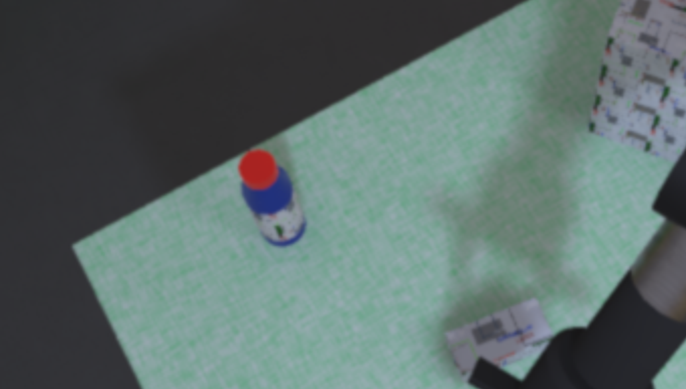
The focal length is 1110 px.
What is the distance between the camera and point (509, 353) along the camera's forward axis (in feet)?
3.049

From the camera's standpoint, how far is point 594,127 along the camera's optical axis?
1017 millimetres

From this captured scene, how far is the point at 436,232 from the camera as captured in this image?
100.9cm

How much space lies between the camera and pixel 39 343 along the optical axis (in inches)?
77.46

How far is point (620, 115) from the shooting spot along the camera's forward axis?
0.974 m

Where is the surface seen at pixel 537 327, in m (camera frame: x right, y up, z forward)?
(0.166, -0.113, 0.935)

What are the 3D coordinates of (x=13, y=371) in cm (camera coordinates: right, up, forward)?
(-54.8, -29.6, 195.4)

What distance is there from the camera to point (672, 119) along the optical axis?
939 millimetres

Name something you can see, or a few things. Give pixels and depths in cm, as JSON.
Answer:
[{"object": "bottle", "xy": [271, 198], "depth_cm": 92.7}, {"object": "box", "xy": [499, 337], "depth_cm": 93.5}]

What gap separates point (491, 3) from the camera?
6.979ft

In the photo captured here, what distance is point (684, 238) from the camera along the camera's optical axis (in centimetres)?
53.1
